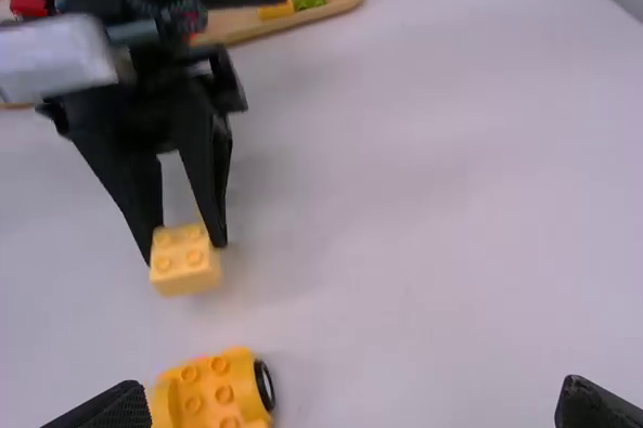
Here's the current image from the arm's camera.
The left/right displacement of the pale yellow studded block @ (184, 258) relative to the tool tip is nine centimetres left.
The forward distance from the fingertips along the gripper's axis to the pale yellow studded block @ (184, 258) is thirteen centimetres.
